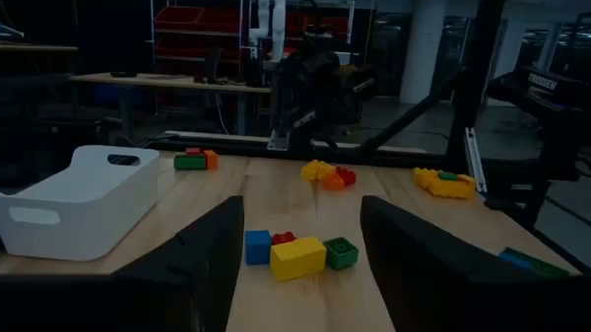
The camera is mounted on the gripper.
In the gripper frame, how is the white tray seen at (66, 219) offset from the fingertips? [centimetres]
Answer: left: 24.3 cm, down: 12.7 cm, forward: 20.6 cm
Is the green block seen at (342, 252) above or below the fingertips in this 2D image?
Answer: below
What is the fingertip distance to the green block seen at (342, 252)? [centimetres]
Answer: ~29.8 cm
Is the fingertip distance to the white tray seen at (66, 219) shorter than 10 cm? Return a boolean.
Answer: false
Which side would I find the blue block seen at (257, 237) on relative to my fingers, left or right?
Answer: left
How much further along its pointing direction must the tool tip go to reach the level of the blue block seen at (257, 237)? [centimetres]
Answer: ~23.7 cm
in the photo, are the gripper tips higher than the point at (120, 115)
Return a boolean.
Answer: false
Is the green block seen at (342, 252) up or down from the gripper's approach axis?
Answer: down
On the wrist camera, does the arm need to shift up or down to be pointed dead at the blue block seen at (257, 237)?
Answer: down
